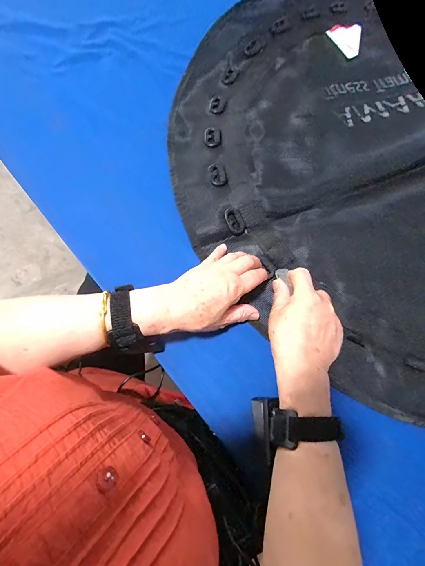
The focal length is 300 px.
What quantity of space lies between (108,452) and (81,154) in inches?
29.91

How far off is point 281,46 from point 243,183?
1.173 feet

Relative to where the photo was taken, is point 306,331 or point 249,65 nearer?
point 306,331

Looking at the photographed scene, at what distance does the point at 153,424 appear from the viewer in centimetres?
29.5

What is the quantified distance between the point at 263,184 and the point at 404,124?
320mm

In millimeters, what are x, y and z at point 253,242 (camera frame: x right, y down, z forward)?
(64, -63, 465)

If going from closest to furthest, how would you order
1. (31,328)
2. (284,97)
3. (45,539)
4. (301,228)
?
(45,539)
(31,328)
(301,228)
(284,97)

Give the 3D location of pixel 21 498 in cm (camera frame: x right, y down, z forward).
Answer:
(-10.2, 11.5, 15.5)

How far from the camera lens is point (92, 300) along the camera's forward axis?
1.067 feet

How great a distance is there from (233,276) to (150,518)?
0.250 meters

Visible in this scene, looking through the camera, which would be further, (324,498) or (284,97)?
(284,97)

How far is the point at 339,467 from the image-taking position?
0.267 metres

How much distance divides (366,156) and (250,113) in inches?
8.73

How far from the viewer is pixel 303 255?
46.8cm

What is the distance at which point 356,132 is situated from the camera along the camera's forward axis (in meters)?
0.545

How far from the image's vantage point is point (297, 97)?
54.9cm

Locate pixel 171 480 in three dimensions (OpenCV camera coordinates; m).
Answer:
(-0.031, 0.150, 0.223)

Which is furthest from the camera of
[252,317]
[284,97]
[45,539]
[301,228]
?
[284,97]

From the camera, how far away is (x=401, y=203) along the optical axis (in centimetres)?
52.2

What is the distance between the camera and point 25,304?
315 millimetres

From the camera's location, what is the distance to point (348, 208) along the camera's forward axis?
50.7 centimetres

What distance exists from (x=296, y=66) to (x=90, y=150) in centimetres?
50.8

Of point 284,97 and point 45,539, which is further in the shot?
point 284,97
